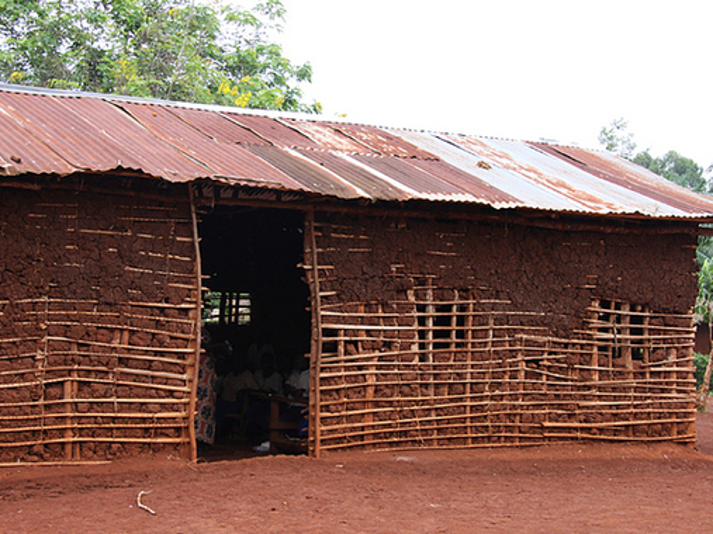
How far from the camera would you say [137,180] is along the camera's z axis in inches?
272

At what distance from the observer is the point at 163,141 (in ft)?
25.3

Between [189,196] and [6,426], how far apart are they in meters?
2.36

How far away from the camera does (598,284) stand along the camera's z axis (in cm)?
901

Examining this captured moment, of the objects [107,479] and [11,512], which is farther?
[107,479]

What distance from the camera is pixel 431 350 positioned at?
26.8 feet

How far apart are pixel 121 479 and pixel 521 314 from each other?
435cm

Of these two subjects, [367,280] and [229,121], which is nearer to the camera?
[367,280]

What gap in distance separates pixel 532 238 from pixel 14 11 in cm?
1175

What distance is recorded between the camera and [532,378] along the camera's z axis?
8.72 m

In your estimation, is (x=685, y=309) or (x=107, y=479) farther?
(x=685, y=309)

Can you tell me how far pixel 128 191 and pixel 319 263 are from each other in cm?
184

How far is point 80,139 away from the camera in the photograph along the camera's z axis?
716 cm

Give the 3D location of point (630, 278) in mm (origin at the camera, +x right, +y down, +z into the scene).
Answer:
(3046, 133, 9159)

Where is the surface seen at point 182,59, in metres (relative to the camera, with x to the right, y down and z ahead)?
(-3.37, -4.01, 15.89)

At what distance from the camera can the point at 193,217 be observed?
7112 mm

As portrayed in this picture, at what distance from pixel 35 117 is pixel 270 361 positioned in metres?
4.15

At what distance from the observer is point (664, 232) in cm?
926

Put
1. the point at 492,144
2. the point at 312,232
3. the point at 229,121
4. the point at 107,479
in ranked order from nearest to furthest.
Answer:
the point at 107,479
the point at 312,232
the point at 229,121
the point at 492,144

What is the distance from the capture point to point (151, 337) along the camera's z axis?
275 inches

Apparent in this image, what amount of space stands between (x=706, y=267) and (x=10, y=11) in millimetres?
14311

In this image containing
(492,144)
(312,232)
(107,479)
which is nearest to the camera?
(107,479)

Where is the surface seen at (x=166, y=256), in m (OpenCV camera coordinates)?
(-1.62, -0.09, 7.04)
